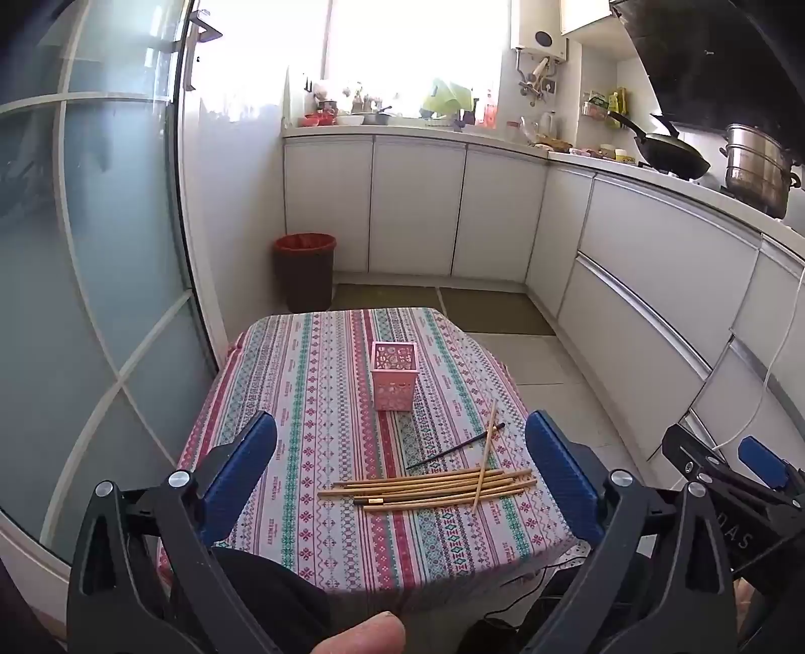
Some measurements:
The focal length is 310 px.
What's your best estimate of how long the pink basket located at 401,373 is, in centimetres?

11.8 centimetres.

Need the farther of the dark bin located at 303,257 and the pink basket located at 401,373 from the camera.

the dark bin

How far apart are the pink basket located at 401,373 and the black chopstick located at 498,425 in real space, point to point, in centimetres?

Looks like 20.3 centimetres.

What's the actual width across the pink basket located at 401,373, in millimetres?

roughly 70 millimetres

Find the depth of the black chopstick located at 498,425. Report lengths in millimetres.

About 513 millimetres from the camera.

